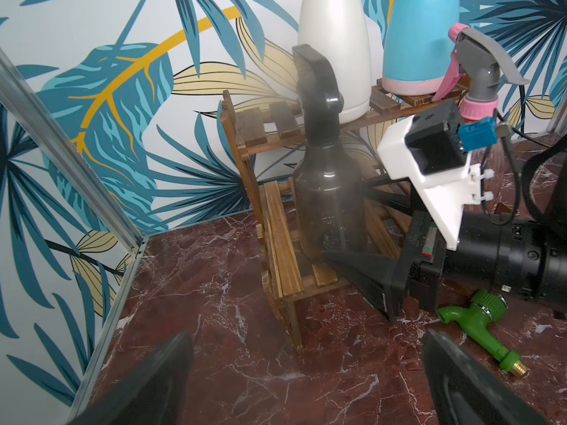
From the end effector fingertips to the cream-white bottle at column 332, row 18 it is 24.8 centimetres.
From the end effector fingertips to the green tap-like fitting at column 487, row 306 it is 37.0 centimetres.
From the end effector fingertips to the light blue bottle at column 418, row 49 it is 30.6 centimetres.
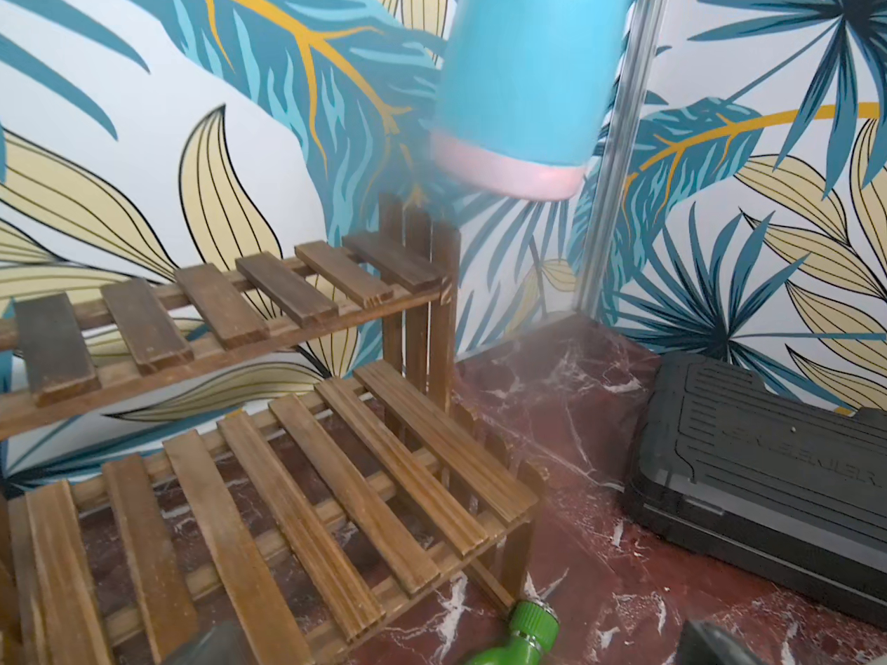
From the end effector fingertips to the green tap fitting at column 507, row 663 it is 32.8 centimetres.
From the end effector fingertips to the light blue container at column 539, row 26 it is 20.8 centimetres.
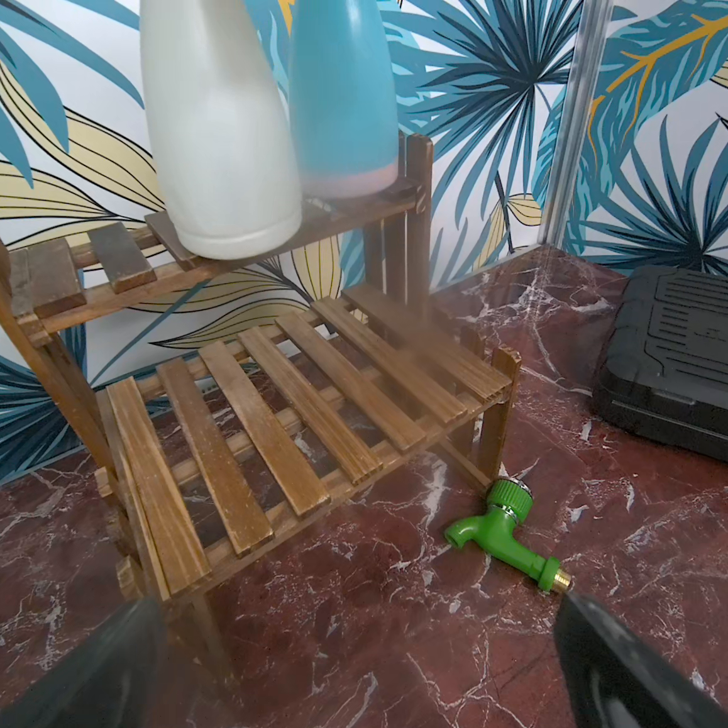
From the end effector fingertips to the light blue bottle at column 343, row 90 it is 29.6 centimetres.
From the end effector fingertips to the cream-white bottle at column 214, row 105 it is 22.4 centimetres.
